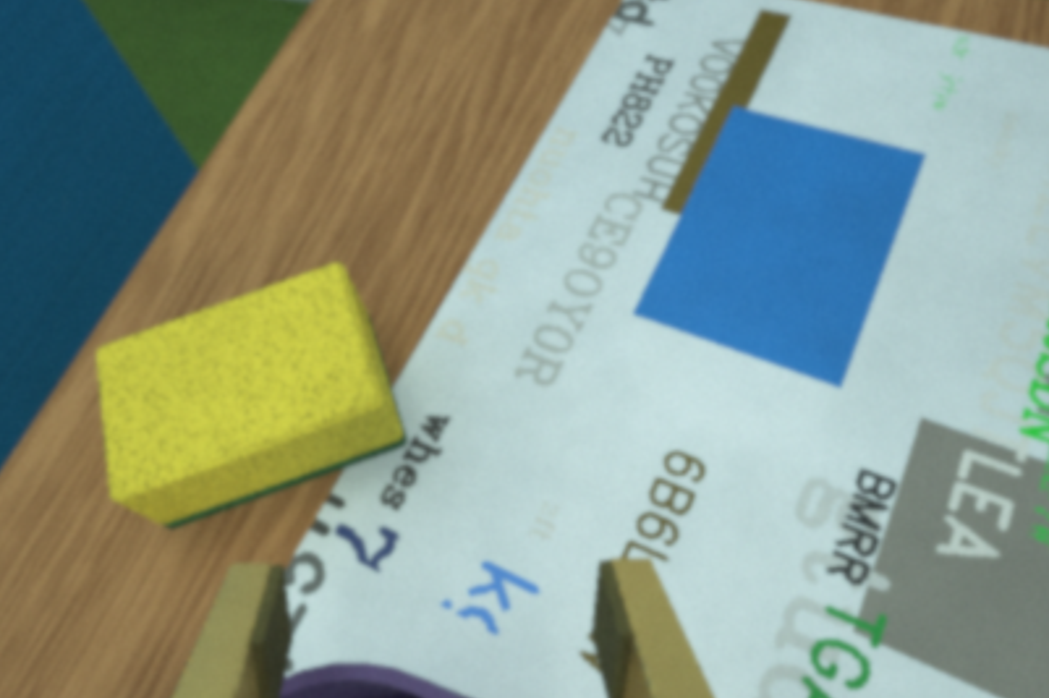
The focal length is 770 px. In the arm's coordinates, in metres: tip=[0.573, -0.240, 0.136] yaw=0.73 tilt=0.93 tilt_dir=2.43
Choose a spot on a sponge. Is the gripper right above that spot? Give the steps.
Sponge: at (244, 398)
Spot straight below the gripper: (506, 662)
Gap right in the image: about -0.077 m
Gap up in the image: about 0.080 m
Image right, in the arm's axes = (cos(yaw), sin(yaw)) = (cos(0.73), sin(0.73)) = (0.745, 0.667)
Image up, in the arm's axes = (-sin(yaw), cos(yaw)) = (-0.667, 0.745)
Move = gap right * image right + gap up * image up = -0.077 * (0.745, 0.667) + 0.080 * (-0.667, 0.745) = (-0.111, 0.008) m
New position = tip + move = (0.573, -0.240) + (-0.111, 0.008) = (0.462, -0.232) m
Distance to move = sqrt((-0.111)^2 + 0.008^2) = 0.111 m
Lined up (within 0.02 m)? 0.111 >= 0.02, so no
